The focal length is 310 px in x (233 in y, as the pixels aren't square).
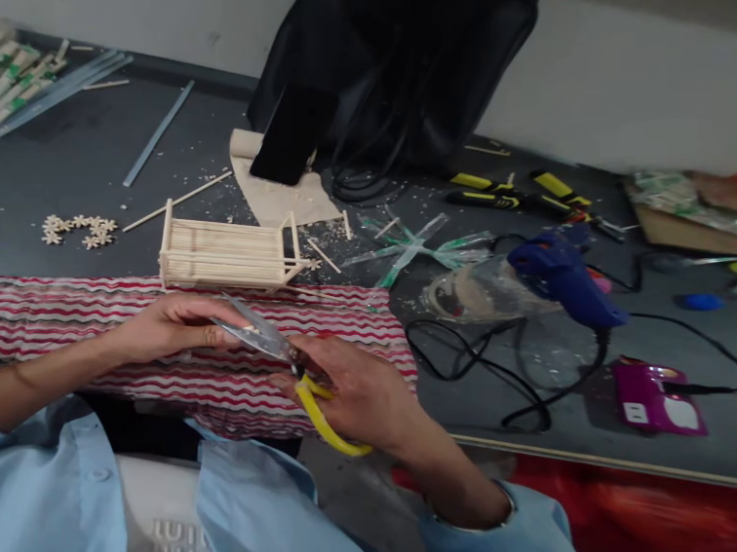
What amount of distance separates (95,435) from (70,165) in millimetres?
418

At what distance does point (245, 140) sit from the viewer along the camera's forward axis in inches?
16.63

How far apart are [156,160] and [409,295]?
1.342ft

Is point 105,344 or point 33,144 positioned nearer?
point 105,344

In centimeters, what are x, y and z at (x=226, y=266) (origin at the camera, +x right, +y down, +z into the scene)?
(-13.3, -1.7, 29.9)

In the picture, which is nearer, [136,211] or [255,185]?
[136,211]

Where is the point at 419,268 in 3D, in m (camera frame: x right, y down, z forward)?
(0.058, -0.012, 0.497)

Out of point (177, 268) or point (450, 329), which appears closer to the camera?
point (177, 268)

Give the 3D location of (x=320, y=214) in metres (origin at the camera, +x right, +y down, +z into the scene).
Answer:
(-0.062, -0.111, 0.451)

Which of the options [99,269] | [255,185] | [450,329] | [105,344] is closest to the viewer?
[105,344]

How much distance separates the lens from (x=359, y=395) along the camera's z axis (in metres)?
0.240

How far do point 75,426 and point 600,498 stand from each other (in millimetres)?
1019

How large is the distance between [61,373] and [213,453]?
0.159 m

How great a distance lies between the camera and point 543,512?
1.014 ft

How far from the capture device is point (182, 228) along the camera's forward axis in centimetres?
29.6

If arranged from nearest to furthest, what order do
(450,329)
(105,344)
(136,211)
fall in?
(105,344) → (136,211) → (450,329)

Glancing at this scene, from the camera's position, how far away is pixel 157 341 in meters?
0.189

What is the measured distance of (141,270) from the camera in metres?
0.283

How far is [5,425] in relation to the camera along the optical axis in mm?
136

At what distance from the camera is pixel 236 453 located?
0.242 m

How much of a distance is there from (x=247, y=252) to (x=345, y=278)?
144 millimetres

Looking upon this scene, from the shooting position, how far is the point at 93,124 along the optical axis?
339 mm

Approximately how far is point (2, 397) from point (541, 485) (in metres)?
1.056
